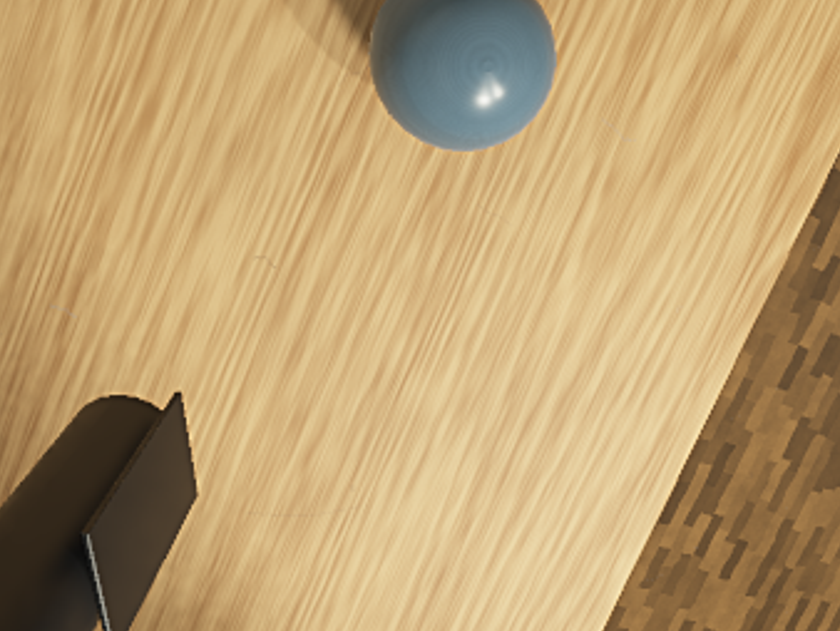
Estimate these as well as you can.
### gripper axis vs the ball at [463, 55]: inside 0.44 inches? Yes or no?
no

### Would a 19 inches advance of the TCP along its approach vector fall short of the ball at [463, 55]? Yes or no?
no

